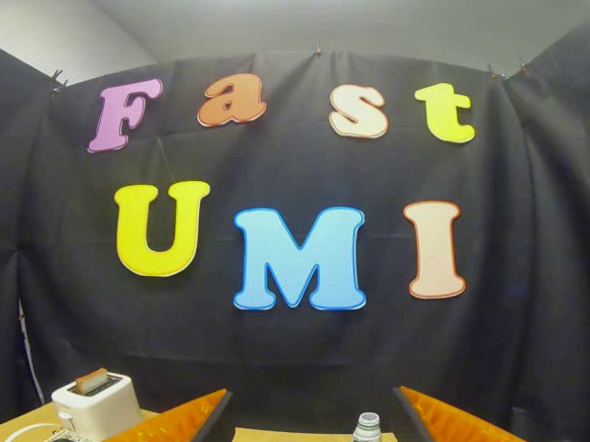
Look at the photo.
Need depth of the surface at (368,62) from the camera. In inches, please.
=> about 39.3 in
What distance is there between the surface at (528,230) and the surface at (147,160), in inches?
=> about 46.2 in
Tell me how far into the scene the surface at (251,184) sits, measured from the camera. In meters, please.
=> about 0.901 m
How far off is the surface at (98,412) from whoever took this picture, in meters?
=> about 0.458 m
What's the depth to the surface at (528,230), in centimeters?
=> about 77.8 cm
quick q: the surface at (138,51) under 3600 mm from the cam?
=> yes
